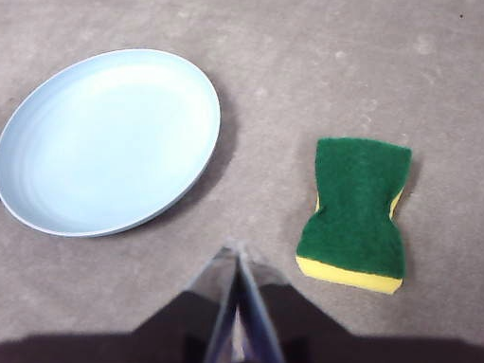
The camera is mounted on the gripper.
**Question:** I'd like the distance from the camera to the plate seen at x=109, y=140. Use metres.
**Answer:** 0.389 m

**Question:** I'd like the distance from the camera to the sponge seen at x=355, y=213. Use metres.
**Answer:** 0.284 m

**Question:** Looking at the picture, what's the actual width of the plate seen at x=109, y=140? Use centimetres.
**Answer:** 19.7 cm

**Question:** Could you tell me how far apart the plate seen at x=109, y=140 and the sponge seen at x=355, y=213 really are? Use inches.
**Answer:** 9.0 in

